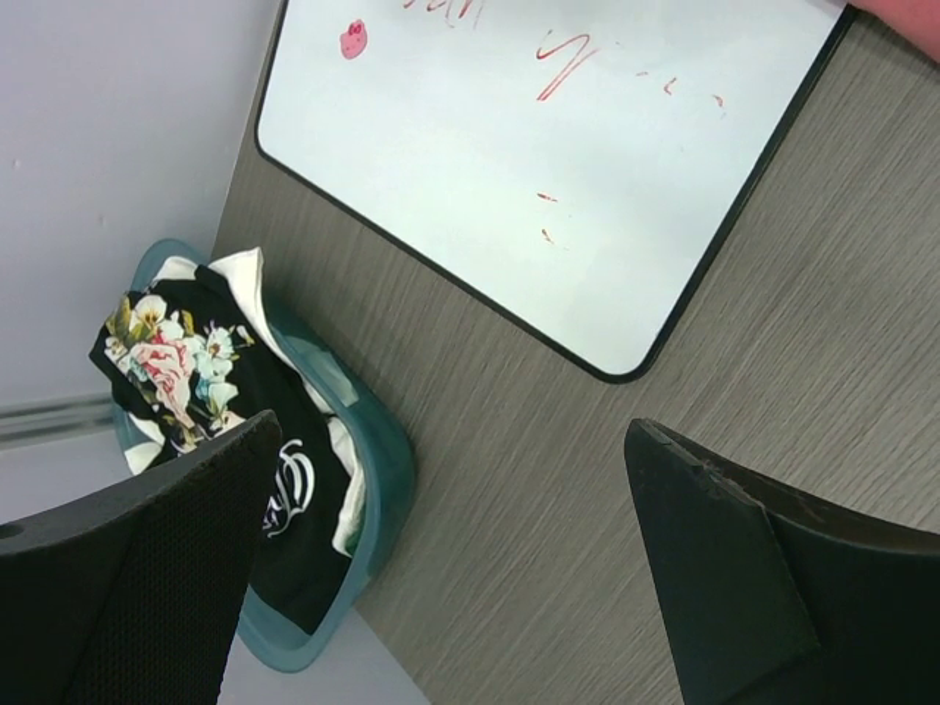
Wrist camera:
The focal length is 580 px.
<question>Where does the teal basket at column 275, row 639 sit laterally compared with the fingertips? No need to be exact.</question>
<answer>Left: 15 cm.</answer>
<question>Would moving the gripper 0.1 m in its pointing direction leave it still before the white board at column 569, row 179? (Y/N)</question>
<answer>Y.</answer>
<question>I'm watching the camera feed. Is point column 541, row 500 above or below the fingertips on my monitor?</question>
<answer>Below.</answer>
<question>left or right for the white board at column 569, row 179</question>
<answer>Right.</answer>
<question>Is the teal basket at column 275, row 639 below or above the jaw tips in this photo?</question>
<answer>Below.</answer>
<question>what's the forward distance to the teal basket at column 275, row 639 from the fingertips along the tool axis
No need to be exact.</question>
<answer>Around 4 cm.</answer>
